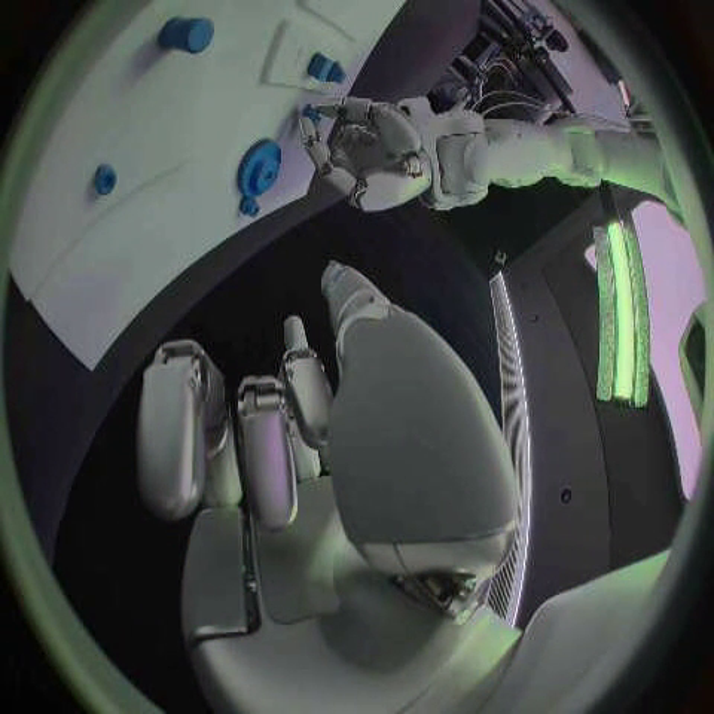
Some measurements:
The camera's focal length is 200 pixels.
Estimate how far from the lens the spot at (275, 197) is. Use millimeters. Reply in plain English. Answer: Looking through the camera, the spot at (275, 197) is about 256 millimeters away.
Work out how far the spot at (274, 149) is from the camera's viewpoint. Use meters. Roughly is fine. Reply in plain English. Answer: The camera sees the spot at (274, 149) at a depth of 0.17 meters.
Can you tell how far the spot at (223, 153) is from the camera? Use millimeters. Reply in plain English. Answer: Along the camera's viewing axis, the spot at (223, 153) is 128 millimeters out.
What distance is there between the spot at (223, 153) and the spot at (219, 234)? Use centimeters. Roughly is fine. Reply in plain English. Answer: A straight line from the spot at (223, 153) to the spot at (219, 234) would be 9 centimeters long.
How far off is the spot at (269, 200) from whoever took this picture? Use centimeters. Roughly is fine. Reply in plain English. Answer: The camera is separated from the spot at (269, 200) by 25 centimeters.
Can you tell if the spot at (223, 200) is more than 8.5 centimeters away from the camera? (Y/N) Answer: Y
